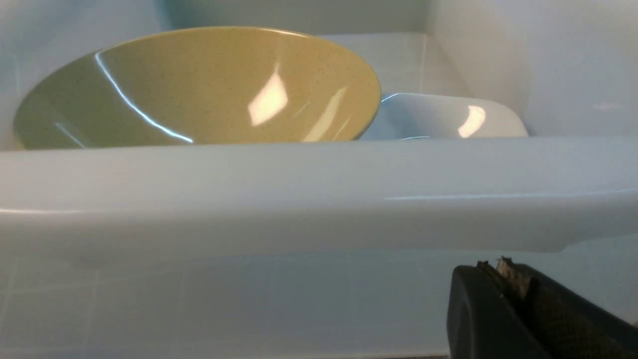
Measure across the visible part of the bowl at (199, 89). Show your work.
Physical size ≈ 21.7 cm
Edge pixels: (29, 91), (378, 81)
Size in the image = √((378 − 29)² + (91 − 81)²) = 349 px
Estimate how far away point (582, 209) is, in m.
0.126
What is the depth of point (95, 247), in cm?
12.8
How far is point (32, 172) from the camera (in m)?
0.131
